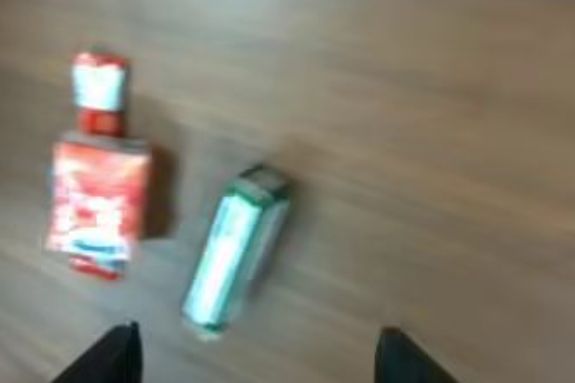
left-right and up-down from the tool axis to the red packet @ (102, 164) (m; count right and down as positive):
-0.089, 0.070
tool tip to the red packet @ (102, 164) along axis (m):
0.214
